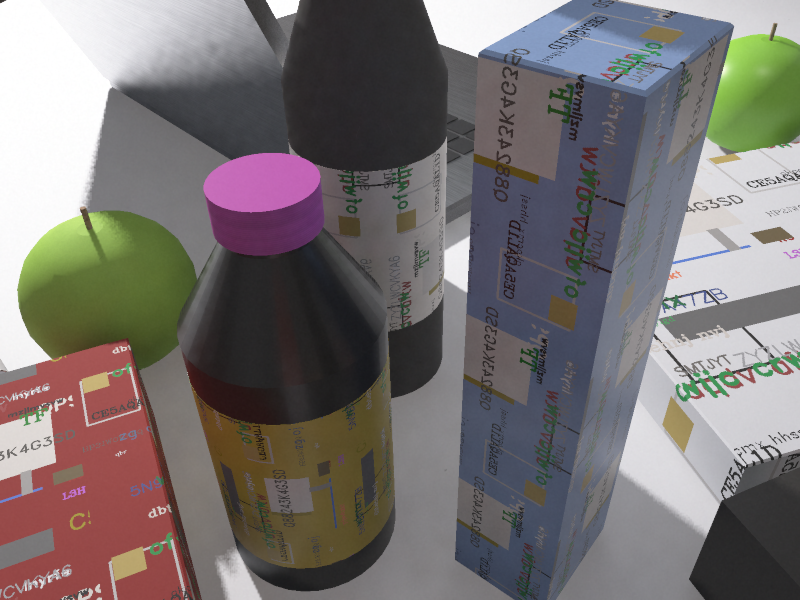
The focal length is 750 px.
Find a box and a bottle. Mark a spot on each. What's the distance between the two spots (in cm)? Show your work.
Box: at (570, 269), depth ≈ 16.6 cm
Bottle: at (291, 378), depth ≈ 19.8 cm
Offset in the image plane ≈ 7.2 cm
Depth offset = 19.8 - 16.6 = 3.2 cm
Distance = √(offset in the image plane² + depth offset²) = √(7.2² + 3.2²) = 7.9 cm
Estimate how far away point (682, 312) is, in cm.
33.1
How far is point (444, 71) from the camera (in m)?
0.262
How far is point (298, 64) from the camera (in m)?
0.251
